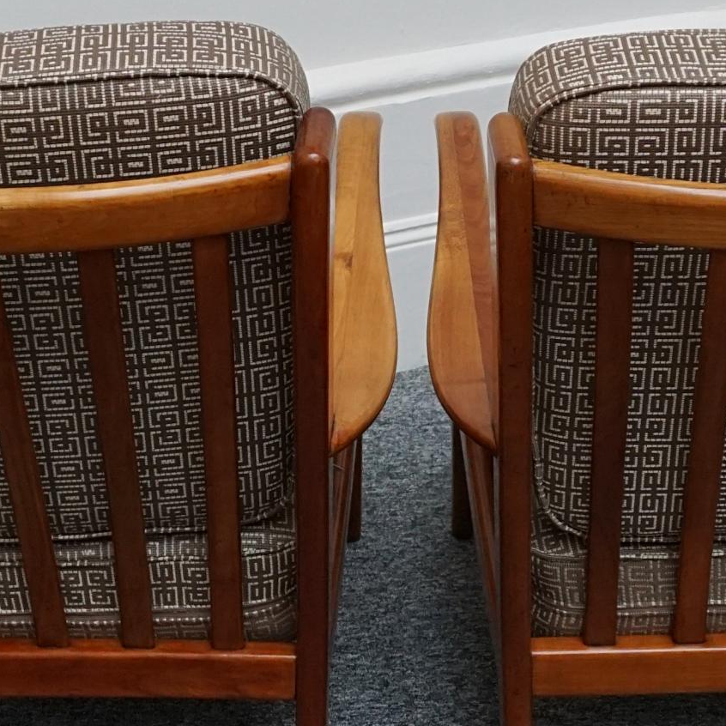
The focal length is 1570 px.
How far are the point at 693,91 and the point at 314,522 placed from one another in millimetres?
455

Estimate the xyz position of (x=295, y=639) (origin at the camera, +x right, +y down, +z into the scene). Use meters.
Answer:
(-0.06, 0.24, 1.36)

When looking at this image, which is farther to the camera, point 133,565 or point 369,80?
point 369,80

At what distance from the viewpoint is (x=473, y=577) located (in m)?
1.85

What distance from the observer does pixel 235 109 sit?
110 cm

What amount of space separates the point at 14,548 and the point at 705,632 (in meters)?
0.60

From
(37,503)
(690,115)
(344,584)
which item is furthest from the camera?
(344,584)

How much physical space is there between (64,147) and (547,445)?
0.45 m

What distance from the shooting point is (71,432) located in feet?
4.10

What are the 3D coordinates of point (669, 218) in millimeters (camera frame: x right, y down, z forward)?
(210, -99, 1070)

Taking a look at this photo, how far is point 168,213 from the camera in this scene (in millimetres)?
1085

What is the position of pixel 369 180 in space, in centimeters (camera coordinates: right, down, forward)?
(1, -18, 154)

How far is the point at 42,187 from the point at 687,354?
0.49 metres

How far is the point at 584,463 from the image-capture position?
126 cm

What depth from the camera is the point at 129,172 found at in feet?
3.62

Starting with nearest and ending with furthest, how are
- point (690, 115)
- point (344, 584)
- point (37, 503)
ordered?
point (690, 115) → point (37, 503) → point (344, 584)

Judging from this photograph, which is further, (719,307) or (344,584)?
(344,584)

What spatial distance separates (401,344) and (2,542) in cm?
108

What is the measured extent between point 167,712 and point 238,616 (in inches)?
13.5

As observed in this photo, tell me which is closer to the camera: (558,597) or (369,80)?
(558,597)

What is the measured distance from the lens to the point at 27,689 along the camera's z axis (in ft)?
4.60

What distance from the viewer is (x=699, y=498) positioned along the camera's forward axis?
1256 mm

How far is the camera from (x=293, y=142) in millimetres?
1122
